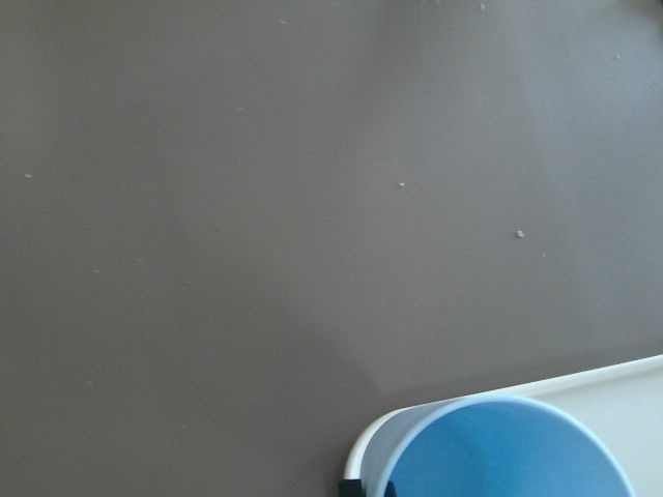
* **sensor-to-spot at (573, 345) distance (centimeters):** 27.4
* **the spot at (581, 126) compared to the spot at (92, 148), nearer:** spot at (92, 148)
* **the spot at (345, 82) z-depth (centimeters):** 29.6
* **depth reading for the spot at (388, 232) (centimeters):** 27.3
